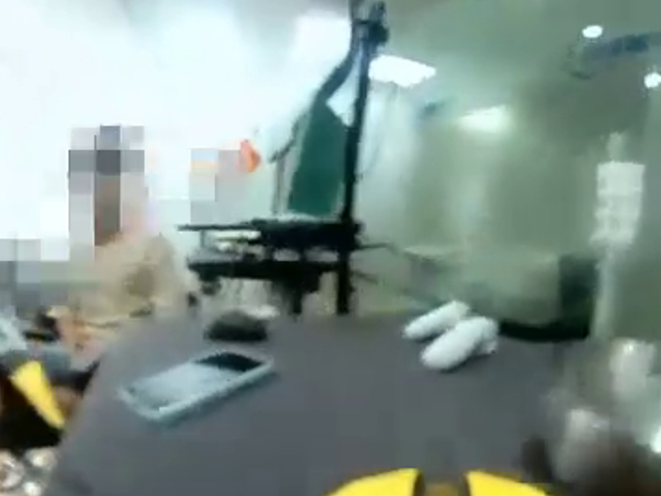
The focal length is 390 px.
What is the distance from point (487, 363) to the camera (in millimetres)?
454

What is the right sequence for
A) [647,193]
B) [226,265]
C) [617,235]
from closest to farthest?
[647,193], [617,235], [226,265]

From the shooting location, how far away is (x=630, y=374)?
216 mm

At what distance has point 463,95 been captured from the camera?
37.66 inches

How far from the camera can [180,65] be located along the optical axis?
8.641ft

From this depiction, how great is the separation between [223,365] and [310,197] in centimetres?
48.3

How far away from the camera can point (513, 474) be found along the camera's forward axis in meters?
0.216

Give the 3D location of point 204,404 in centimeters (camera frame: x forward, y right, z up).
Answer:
(33.1, -12.5, -13.7)

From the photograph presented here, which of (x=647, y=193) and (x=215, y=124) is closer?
(x=647, y=193)

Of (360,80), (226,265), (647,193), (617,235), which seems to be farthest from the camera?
(226,265)

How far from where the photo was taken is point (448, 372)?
0.423m

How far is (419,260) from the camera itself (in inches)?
46.73

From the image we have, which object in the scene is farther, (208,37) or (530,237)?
(208,37)

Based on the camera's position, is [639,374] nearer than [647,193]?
Yes

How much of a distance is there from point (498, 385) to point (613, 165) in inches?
17.28

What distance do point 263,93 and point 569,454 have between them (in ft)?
9.647

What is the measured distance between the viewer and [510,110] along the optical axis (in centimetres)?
77.9

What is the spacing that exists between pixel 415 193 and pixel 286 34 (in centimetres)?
212.3

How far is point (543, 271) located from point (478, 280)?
0.221 m

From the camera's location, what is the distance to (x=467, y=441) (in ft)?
0.885

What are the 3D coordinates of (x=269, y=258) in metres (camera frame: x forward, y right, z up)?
(1.753, -0.278, -0.041)

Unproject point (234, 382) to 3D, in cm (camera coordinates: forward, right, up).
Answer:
(36.9, -10.2, -12.9)

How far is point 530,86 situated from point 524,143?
13.4 cm
